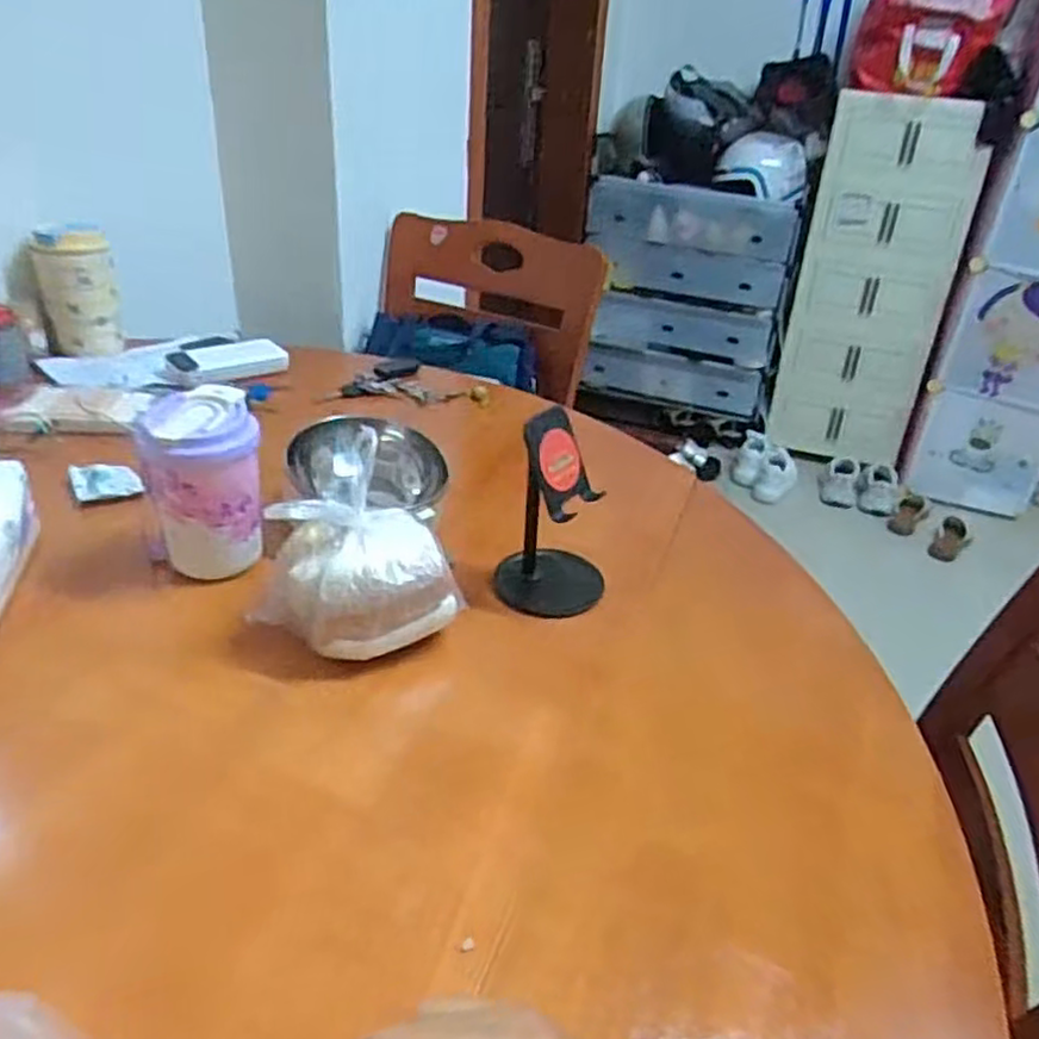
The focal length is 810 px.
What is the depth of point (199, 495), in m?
0.62
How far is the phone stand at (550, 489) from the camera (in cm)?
67.6
